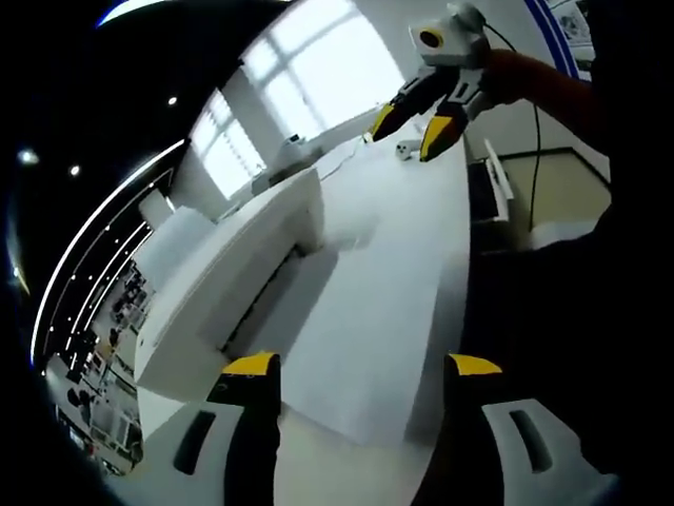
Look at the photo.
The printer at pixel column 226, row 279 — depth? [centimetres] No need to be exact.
Somewhere near 22 centimetres.

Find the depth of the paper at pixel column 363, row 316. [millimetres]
About 203 millimetres.

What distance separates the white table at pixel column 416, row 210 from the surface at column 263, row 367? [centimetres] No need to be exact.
35 centimetres or so.

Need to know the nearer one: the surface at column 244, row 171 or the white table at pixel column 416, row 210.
It looks like the white table at pixel column 416, row 210 is nearer.

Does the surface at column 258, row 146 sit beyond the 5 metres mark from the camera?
No.

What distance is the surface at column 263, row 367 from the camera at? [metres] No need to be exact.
Its depth is about 0.09 metres.

